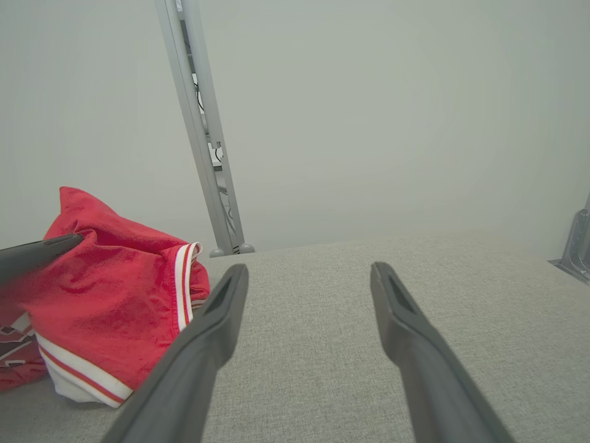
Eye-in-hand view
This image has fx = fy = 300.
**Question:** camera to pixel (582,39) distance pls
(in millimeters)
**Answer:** 640

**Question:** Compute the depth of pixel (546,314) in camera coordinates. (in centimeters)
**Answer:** 27.5

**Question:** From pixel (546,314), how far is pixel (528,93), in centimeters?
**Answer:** 62.2

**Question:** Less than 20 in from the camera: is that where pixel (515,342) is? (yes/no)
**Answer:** yes

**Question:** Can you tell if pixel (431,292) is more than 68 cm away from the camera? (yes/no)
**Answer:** no

